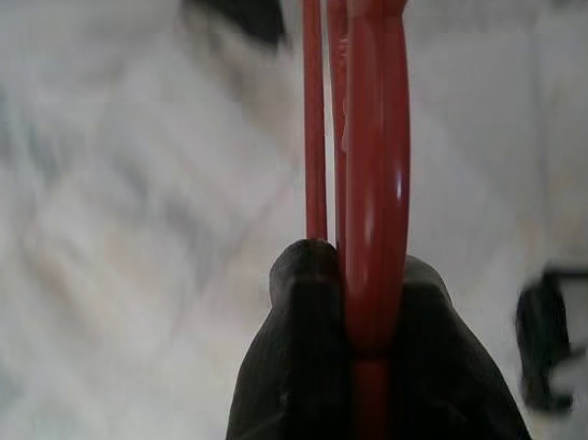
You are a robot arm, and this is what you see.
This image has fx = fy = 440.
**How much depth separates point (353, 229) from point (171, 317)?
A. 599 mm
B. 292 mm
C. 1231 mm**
A

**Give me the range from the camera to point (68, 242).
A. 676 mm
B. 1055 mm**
A

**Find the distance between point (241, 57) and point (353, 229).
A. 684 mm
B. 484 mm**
A

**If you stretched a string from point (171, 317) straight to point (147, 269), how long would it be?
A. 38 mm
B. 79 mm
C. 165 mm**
B

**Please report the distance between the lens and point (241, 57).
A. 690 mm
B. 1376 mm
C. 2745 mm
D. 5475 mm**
A

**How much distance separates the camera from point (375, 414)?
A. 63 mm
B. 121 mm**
A

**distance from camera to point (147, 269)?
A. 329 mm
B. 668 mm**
B

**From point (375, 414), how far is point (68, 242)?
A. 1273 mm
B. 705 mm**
B

